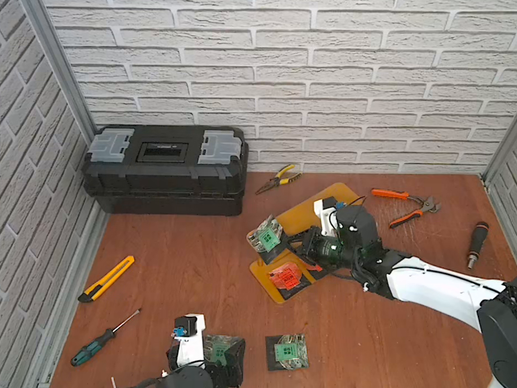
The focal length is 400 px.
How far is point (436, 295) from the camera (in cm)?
58.0
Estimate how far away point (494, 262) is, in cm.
104.1
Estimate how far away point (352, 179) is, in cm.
122.8
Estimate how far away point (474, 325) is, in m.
0.532
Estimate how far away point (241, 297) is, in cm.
97.4
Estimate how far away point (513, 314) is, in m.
0.537
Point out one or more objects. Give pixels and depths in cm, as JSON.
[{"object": "red tea bag large", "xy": [287, 278], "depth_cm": 98.8}, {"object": "yellow utility knife", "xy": [91, 293], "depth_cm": 95.7}, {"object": "green handled screwdriver", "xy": [88, 350], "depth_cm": 86.2}, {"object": "orange black pliers", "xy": [429, 204], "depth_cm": 114.5}, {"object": "yellow black pliers", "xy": [276, 181], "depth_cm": 120.3}, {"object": "black orange screwdriver handle", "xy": [480, 230], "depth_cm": 108.0}]
